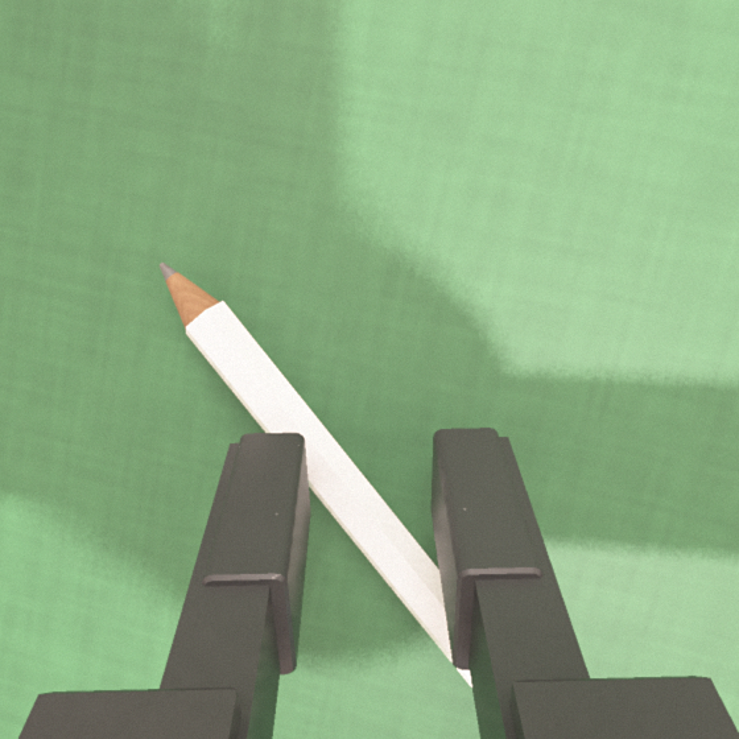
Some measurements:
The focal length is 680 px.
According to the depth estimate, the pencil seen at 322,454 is 12.6 centimeters from the camera.
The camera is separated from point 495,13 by 11.8 centimeters.
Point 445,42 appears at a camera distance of 12.0 centimeters.
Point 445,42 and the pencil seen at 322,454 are 7.7 centimeters apart.
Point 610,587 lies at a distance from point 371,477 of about 5.1 centimeters.
